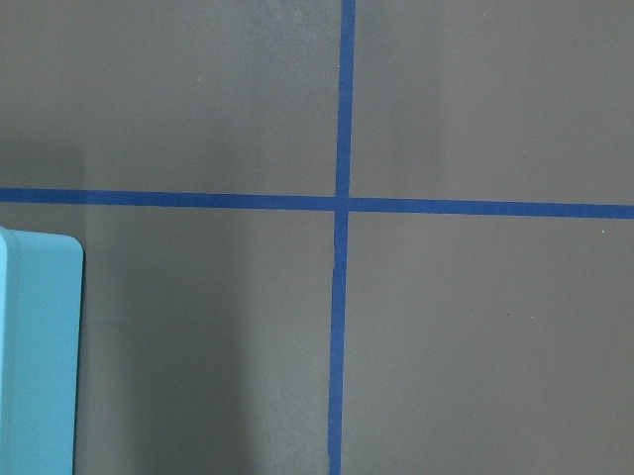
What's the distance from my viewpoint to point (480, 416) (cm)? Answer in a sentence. In this image, the depth of point (480, 416) is roughly 35.1 cm.
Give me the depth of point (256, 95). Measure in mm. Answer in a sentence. Looking through the camera, point (256, 95) is about 338 mm away.
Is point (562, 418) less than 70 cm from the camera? Yep.
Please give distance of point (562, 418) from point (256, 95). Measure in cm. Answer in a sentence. The direct distance between point (562, 418) and point (256, 95) works out to 34.0 cm.
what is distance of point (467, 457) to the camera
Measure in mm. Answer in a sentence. Point (467, 457) appears at a camera distance of 351 mm.
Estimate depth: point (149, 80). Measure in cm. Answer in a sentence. Point (149, 80) appears at a camera distance of 33.5 cm.
